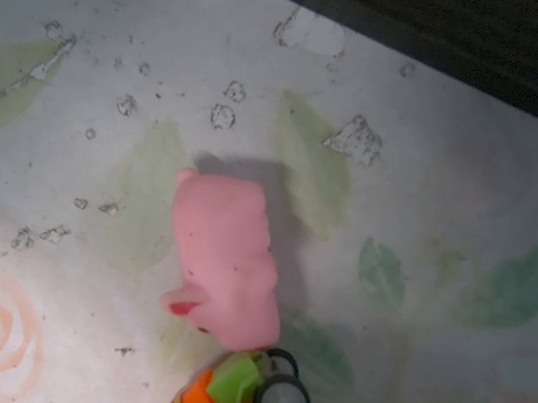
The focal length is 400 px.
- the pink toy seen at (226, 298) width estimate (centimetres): 2.8
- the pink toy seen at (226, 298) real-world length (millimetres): 43
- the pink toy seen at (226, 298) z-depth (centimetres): 11.1
